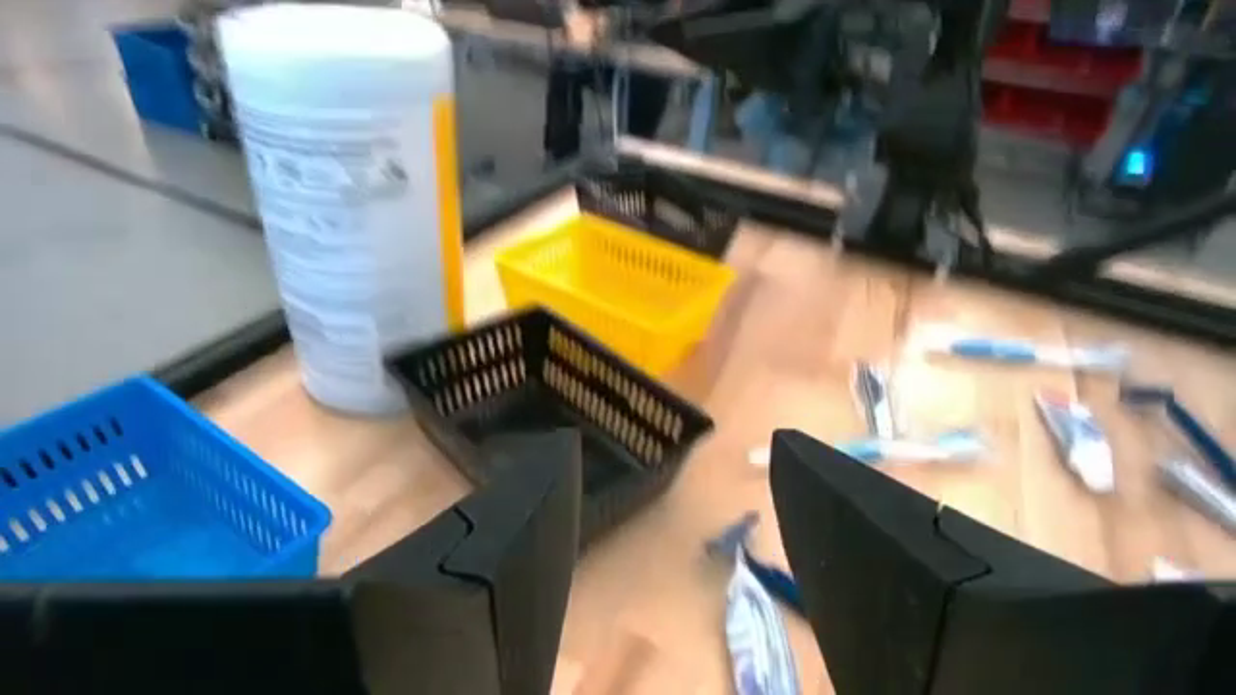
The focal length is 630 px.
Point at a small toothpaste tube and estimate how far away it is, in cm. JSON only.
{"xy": [1078, 437], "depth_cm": 41.0}
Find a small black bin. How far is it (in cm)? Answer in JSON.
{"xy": [516, 377], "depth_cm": 40.9}
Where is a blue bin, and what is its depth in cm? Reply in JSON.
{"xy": [140, 499], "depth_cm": 30.2}
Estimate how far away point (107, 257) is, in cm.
209.4
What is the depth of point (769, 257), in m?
0.629
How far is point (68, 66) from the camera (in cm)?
365.2
